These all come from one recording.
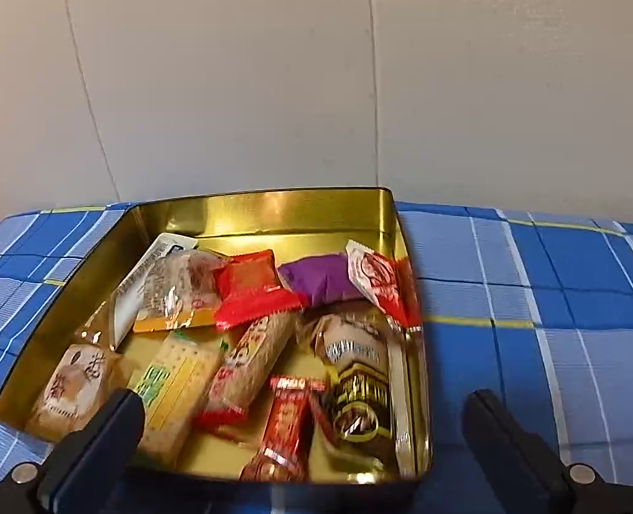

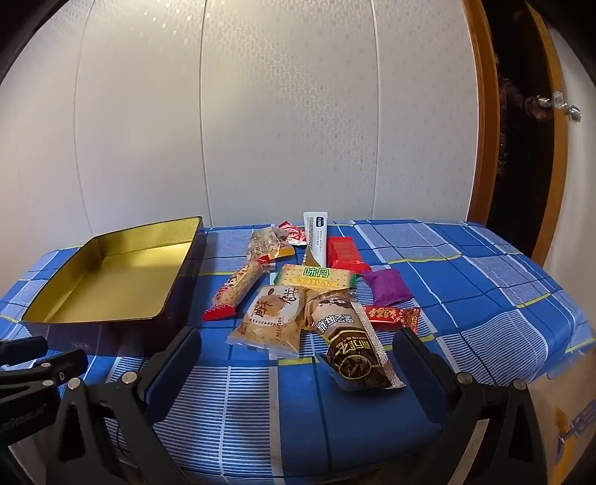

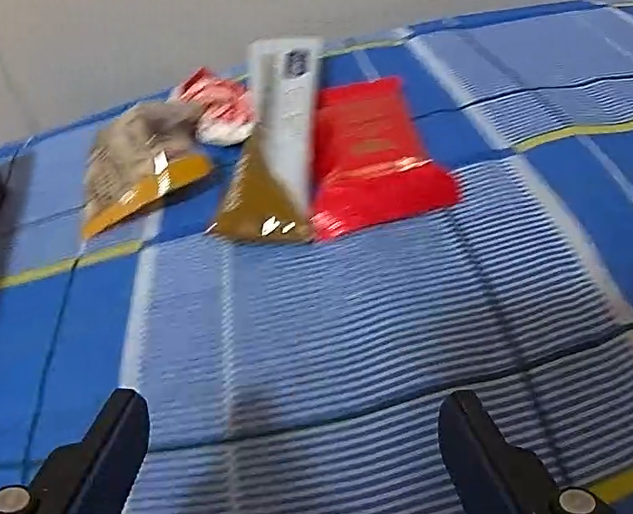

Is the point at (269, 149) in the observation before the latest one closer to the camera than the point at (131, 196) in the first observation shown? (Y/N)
Y
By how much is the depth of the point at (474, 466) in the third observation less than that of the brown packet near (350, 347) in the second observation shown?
8 centimetres
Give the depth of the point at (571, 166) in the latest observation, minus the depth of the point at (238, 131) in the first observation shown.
-24 centimetres
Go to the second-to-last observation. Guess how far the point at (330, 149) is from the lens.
46 centimetres
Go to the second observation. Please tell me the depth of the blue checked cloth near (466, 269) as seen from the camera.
31 centimetres
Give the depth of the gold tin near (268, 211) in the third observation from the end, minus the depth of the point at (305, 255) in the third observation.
18 centimetres
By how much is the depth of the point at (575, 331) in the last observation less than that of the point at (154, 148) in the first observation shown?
33 centimetres
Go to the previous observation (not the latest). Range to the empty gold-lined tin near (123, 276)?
31 centimetres
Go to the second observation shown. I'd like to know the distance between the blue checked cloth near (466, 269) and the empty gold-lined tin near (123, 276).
59 centimetres
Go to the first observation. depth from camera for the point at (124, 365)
23 centimetres
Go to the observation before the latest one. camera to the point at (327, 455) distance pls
12 centimetres
